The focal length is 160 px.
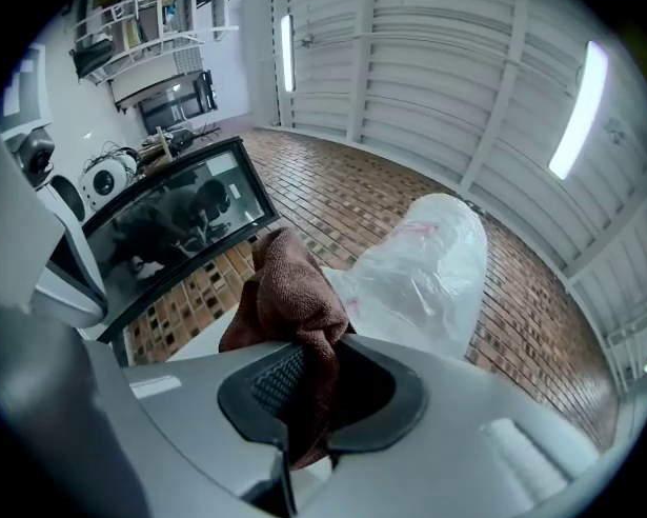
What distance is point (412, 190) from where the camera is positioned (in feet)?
3.456

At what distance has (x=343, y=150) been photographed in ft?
5.003

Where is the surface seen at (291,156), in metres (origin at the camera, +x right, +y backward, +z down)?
(-0.318, -1.404, -1.022)

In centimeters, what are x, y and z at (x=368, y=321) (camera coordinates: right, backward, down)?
(5.6, -18.7, 7.8)

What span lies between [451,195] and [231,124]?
12.854 feet

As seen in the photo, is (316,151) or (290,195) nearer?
(290,195)

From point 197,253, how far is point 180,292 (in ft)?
0.864

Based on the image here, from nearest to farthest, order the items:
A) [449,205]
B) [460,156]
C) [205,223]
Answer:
[449,205] → [205,223] → [460,156]

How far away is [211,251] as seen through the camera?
49.4 cm

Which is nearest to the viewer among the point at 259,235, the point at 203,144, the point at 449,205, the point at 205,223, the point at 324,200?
the point at 449,205

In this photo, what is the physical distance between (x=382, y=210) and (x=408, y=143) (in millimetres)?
1413

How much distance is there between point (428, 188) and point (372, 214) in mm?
701

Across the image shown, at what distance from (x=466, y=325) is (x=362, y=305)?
0.526ft

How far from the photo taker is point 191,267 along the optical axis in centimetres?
45.2

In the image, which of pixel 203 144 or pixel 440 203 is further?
pixel 203 144

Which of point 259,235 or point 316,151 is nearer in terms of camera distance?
point 259,235

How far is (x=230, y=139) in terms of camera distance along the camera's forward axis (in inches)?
18.23

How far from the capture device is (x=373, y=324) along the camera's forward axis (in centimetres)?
18.3

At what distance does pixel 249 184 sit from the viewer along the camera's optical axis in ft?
1.827

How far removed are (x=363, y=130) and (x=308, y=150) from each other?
0.967m

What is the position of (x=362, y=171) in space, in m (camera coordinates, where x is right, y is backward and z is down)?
(0.323, -1.199, -0.731)

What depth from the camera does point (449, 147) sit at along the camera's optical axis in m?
1.200

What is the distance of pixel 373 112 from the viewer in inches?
59.99
